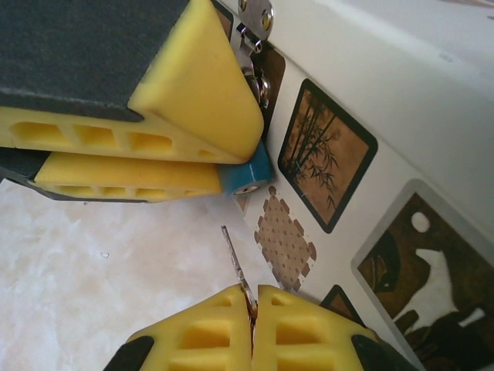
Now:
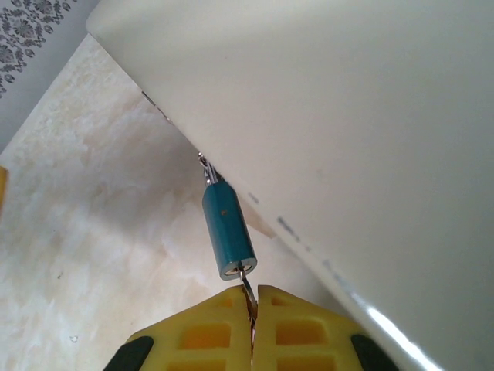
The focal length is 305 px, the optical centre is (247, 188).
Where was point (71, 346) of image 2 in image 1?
[101, 260]
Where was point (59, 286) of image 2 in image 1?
[85, 211]
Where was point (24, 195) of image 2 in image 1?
hidden
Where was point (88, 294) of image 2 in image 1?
[122, 224]
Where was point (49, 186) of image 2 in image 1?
hidden
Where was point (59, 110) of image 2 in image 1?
hidden
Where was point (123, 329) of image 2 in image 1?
[160, 256]
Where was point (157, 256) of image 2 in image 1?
[198, 211]
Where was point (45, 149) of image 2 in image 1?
hidden
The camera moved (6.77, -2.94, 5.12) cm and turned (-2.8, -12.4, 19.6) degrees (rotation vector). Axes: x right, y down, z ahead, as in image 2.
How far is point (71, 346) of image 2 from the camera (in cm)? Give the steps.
Same point in image 1: (101, 260)
Lens distortion: small
With the camera's turn undone = (101, 260) rotated by (2.8, 12.4, -19.6) degrees = (203, 271)
Parallax in x = 203 - 71 = 132 px
Pixels from centre = 203 - 247 = -44 px
Depth = (focal length * move right - pixels from centre * move ahead) / parallax = (305 * 6.77 - (-44) * 5.12) / 132 = (2064.85 - (-225.28)) / 132 = 2290.13 / 132 = 17.3 cm
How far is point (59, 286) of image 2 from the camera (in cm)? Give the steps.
Same point in image 1: (85, 211)
Lens distortion: small
With the camera's turn undone = (85, 211) rotated by (2.8, 12.4, -19.6) degrees = (174, 233)
Parallax in x = 174 - 59 = 115 px
Pixels from centre = 174 - 247 = -73 px
Depth = (focal length * move right - pixels from centre * move ahead) / parallax = (305 * 6.77 - (-73) * 5.12) / 115 = (2064.85 - (-373.76)) / 115 = 2438.61 / 115 = 21.2 cm
